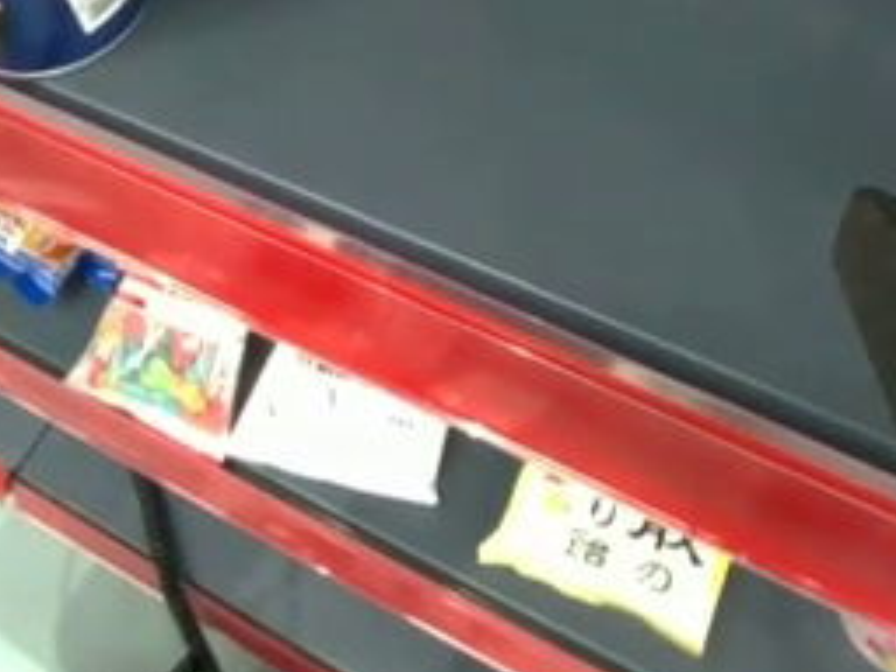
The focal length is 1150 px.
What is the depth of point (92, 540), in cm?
116.1
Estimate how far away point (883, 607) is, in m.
0.271
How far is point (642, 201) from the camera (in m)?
0.299
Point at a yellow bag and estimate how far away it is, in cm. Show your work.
Location: (575, 540)
Endpoints: (506, 511), (715, 601)
Apparent span = sqrt((715 - 506)^2 + (601 - 511)^2) = 228 px
True span: about 12.1 cm
Distance = focal length * true span / apparent span = 1150 * 12.1 / 228 = 61.0 cm
